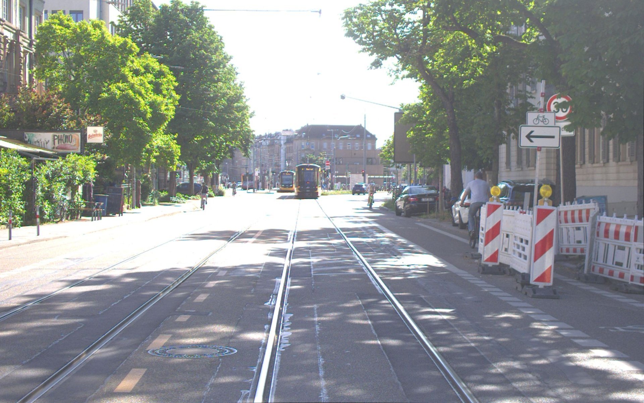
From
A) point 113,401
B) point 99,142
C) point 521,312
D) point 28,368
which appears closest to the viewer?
point 113,401

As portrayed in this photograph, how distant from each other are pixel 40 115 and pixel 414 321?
43.4 metres

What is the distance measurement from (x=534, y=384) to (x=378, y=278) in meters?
8.89

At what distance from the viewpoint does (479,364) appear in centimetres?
980

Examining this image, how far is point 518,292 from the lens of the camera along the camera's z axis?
52.8 feet

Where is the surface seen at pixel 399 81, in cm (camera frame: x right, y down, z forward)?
(431, -621, 6209)

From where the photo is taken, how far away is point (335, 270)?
19.5m

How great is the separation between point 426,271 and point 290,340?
8.64 m

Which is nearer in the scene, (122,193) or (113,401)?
(113,401)

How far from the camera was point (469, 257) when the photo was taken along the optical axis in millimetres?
23742

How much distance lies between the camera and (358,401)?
8.01m

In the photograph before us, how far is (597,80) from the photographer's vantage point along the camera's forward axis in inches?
792

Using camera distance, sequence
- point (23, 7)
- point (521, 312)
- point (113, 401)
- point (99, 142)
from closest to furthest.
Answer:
1. point (113, 401)
2. point (521, 312)
3. point (99, 142)
4. point (23, 7)

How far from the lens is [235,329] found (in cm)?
1165

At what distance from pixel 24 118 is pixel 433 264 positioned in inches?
1446

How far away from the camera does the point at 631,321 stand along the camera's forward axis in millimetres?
12953

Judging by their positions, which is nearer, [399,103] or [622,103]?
[622,103]

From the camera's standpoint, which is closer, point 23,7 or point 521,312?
point 521,312

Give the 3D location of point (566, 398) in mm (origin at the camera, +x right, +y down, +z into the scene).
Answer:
(1759, 1424, 8199)

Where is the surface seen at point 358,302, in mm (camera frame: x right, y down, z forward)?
(481, 1313, 14528)

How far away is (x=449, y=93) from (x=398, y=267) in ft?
78.3

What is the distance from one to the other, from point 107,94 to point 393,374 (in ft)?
169

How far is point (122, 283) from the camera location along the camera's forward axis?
16763 mm
